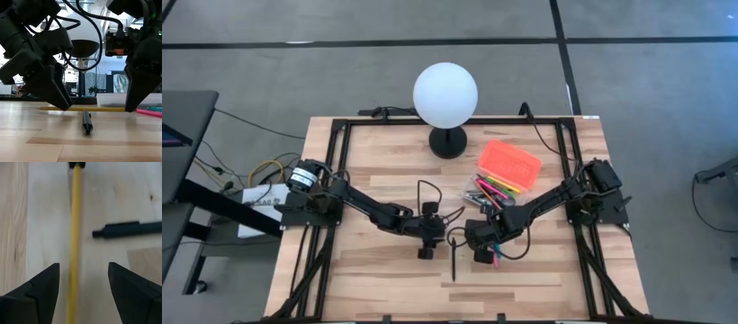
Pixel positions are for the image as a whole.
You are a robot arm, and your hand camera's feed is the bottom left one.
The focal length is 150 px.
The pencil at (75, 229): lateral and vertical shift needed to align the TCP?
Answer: 0.7 cm to the left and 2.3 cm up.
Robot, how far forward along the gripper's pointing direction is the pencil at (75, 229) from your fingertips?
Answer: About 3.3 cm.
